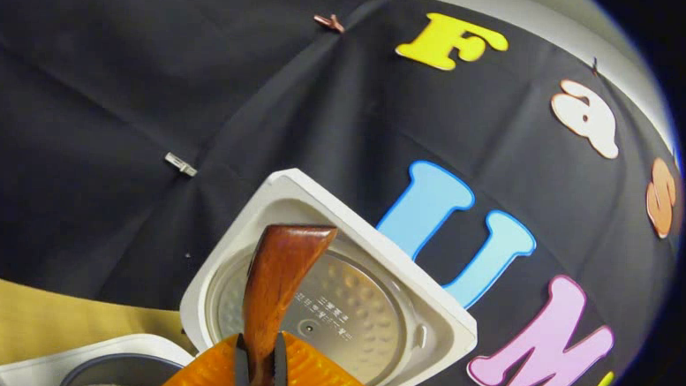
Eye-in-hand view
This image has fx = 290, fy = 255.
> does the camera sit more than 20 centimetres from the surface at [62, 53]
(yes/no)
yes
> How far from the camera would you say the surface at [299, 150] is? [cm] A rough figure will do. Say it as you would aloud.
sixty-eight centimetres
> Could you work out the distance between the surface at [62, 53] and the wooden spoon seen at [276, 279]? [cm] A rough figure will do. Say it as you would aloud.
eighty-six centimetres
> What's farther from the viewpoint: the surface at [165, 26] or the wooden spoon seen at [276, 279]?
the surface at [165, 26]
> Depth to the surface at [237, 176], please. [cm] A rough figure will do. Say it as you would aloud.
sixty-eight centimetres
> Quick one: depth of the surface at [420, 377]? [cm] A rough figure will do. Say it as you would aloud.
eighteen centimetres
> Could you check which is nearer to the camera, the surface at [206, 385] or the surface at [356, 201]?
the surface at [206, 385]
